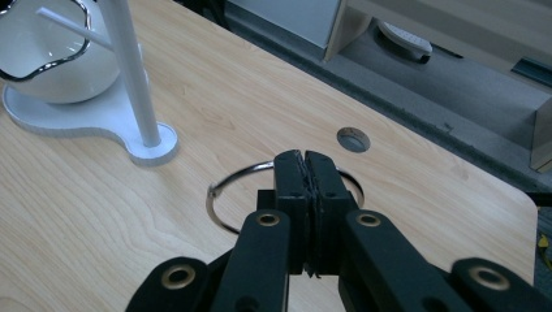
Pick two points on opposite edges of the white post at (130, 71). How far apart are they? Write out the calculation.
True size: about 1.9 cm
Edge pixels: (121, 75), (142, 68)
Size in pixels = sqrt((142 - 121)^2 + (75 - 68)^2) = 22 px
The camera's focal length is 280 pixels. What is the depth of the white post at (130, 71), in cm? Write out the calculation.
Distance from the camera = focal length * true size / size in pixels = 280 * 1.9 / 22 = 24.2 cm
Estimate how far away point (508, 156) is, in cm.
135.6
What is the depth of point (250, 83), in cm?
45.6
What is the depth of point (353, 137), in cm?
41.3
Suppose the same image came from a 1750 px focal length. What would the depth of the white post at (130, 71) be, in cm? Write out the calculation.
Distance from the camera = focal length * true size / size in pixels = 1750 * 1.9 / 22 = 151.1 cm
